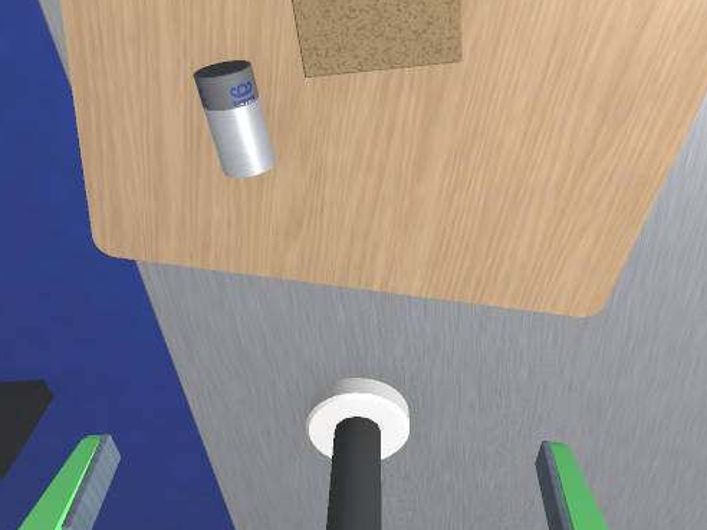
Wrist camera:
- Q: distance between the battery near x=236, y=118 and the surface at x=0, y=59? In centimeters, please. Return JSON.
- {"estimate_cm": 92.4}
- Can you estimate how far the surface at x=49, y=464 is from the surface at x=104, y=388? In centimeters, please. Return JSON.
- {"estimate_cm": 37.6}
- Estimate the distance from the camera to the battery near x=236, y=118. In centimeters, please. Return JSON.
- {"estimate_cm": 33.7}
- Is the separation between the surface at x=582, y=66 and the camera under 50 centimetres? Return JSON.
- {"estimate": true}
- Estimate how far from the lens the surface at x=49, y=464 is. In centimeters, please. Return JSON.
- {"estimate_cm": 165.9}
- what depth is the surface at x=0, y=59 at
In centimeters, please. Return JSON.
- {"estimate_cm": 103.8}
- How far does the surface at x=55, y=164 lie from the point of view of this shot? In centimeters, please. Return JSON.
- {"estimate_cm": 114.5}
